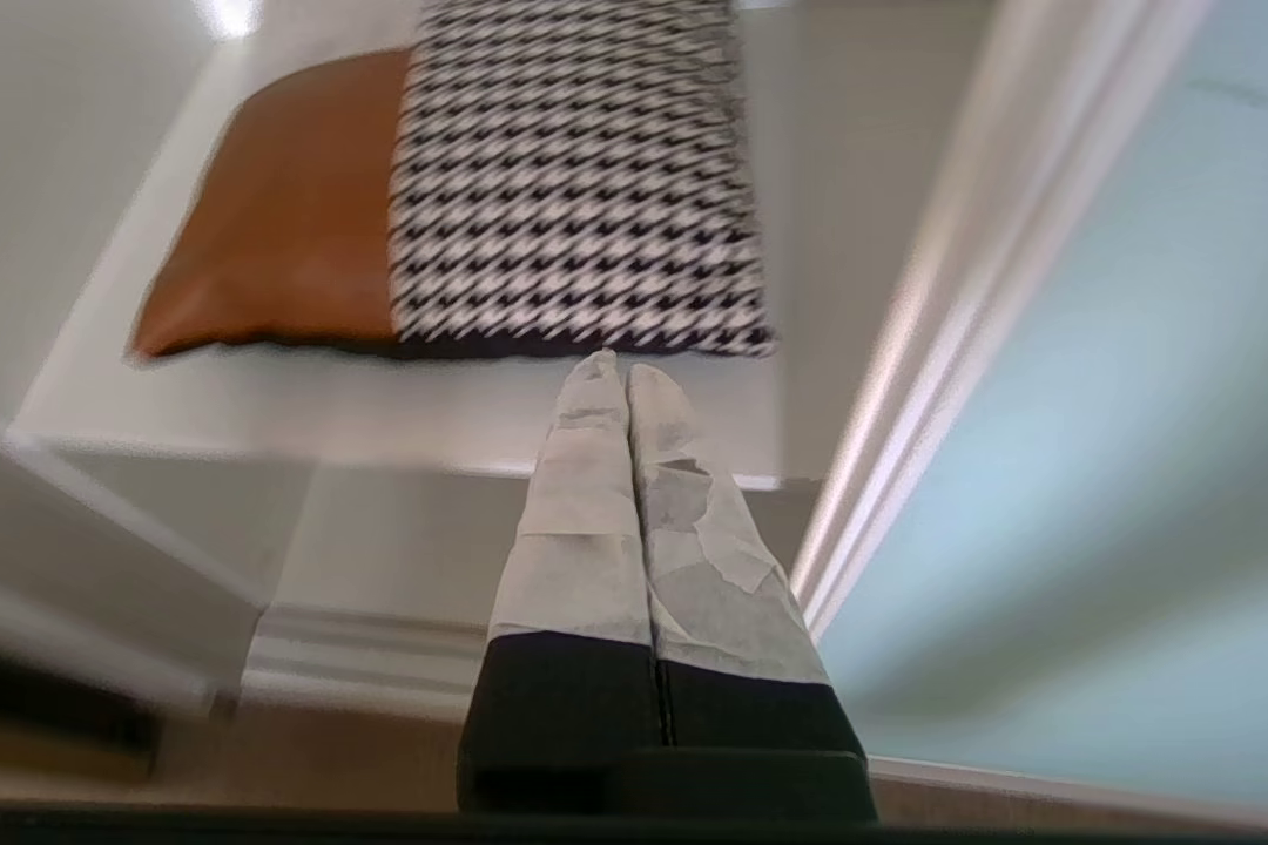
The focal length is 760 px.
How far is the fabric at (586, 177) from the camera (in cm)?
50.5
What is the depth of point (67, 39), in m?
0.60
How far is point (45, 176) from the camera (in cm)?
59.9
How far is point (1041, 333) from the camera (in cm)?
19.2
